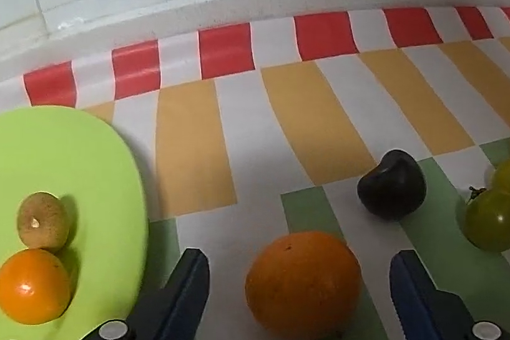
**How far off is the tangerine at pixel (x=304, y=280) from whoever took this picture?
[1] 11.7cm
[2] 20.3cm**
[1]

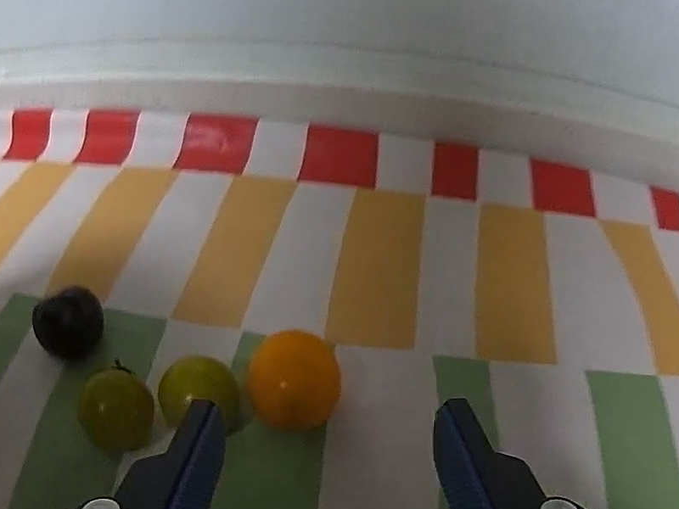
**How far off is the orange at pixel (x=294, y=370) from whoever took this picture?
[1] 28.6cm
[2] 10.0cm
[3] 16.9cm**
[3]

